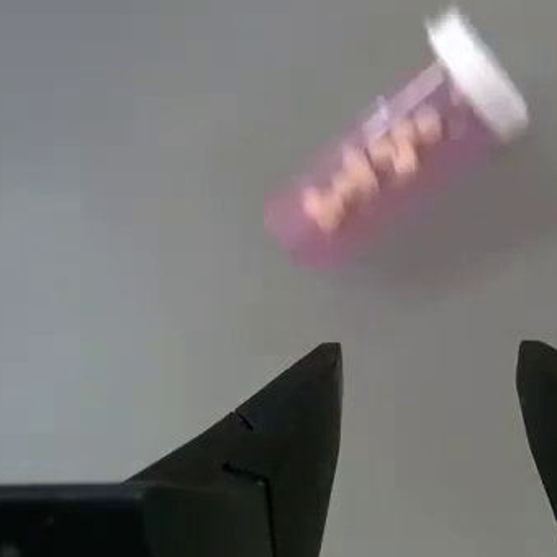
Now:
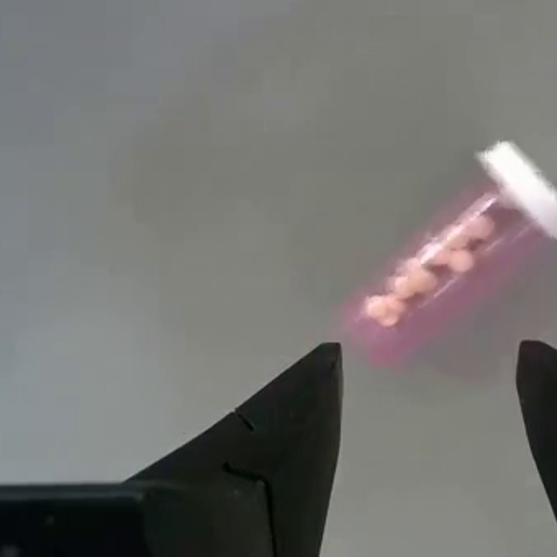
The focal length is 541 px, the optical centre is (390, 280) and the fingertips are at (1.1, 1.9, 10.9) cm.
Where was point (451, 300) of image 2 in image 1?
[391, 200]
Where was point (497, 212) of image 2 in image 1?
[441, 98]
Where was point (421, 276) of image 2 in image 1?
[360, 168]
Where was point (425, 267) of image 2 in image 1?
[364, 158]
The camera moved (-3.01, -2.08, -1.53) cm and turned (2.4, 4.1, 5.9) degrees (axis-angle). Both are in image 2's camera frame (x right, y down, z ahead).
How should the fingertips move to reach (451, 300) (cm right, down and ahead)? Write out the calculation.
In image 1: (391, 200)
Lens distortion: small
With the camera's turn undone = (391, 200) rotated by (-2.4, -4.1, -5.9) degrees = (345, 225)
Parallax in x = 345 − 451 = -106 px
Pixels from centre = 345 − 390 = -45 px
Depth = (focal length × move right − pixels from centre × move ahead) ÷ parallax = (541 × (-3.01) − (-45) × (-1.53)) ÷ (-106) = (-1628.41 − 68.85) ÷ (-106) = -1697.26 ÷ (-106) = 16.0 cm
Right of the camera = (x − centre x) × depth ÷ focal length = (451 − 390) × 16.0 ÷ 541 = 1.8 cm
Down from the camera = (y − centre y) × depth ÷ focal length = (300 − 280) × 16.0 ÷ 541 = 0.6 cm
From the fingertips = (right, down, depth) − fingertips = (1.8, 0.6, 16.0) − (1.1, 1.9, 10.9) = (0.7, -1.3, 5.1) cm
Between the fingers? no
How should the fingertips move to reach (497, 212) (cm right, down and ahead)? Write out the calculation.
In image 1: (441, 98)
Lens distortion: small
With the camera's turn undone = (441, 98) rotated by (-2.4, -4.1, -5.9) degrees = (384, 121)
Parallax in x = 384 − 497 = -113 px
Pixels from centre = 384 − 390 = -6 px
Depth = (focal length × move right − pixels from centre × move ahead) ÷ parallax = (541 × (-3.01) − (-6) × (-1.53)) ÷ (-113) = (-1628.41 − 9.18) ÷ (-113) = -1637.59 ÷ (-113) = 14.5 cm
Right of the camera = (x − centre x) × depth ÷ focal length = (497 − 390) × 14.5 ÷ 541 = 2.9 cm
Down from the camera = (y − centre y) × depth ÷ focal length = (212 − 280) × 14.5 ÷ 541 = -1.8 cm
From the fingertips = (right, down, depth) − fingertips = (2.9, -1.8, 14.5) − (1.1, 1.9, 10.9) = (1.8, -3.7, 3.6) cm
Between the fingers? no
